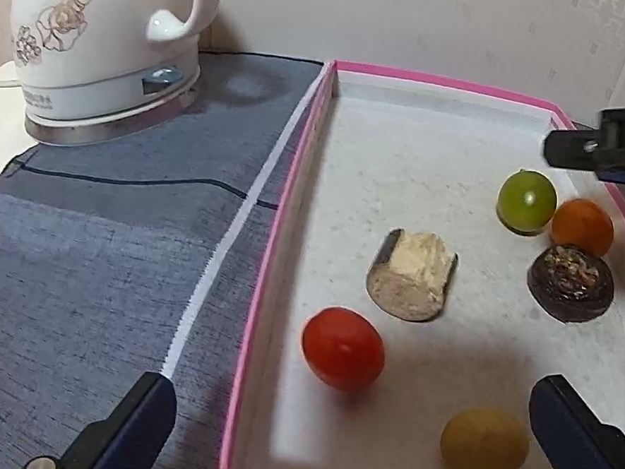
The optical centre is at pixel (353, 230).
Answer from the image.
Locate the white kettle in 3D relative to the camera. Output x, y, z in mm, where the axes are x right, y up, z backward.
(-153, 137, -208)
